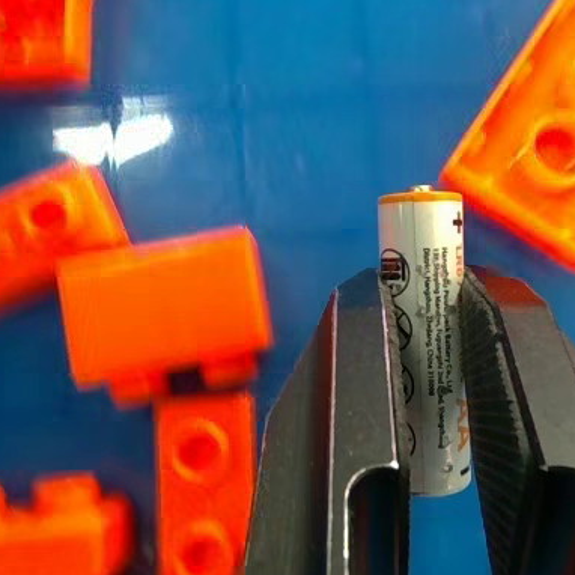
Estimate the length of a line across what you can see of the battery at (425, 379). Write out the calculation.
True span ≈ 5.0 cm
Opposite edges: (419, 187), (430, 494)
Span in pixels = √((430 − 419)² + (494 − 187)²) = 307 px
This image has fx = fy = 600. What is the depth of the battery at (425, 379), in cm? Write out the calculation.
Depth = focal length × true span / span in pixels = 600 × 5.0 / 307 = 9.8 cm
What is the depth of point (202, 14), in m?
0.133
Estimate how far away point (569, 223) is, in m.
0.115
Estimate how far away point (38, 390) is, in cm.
12.0
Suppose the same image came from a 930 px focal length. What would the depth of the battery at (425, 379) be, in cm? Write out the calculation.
Depth = focal length × true span / span in pixels = 930 × 5.0 / 307 = 15.1 cm
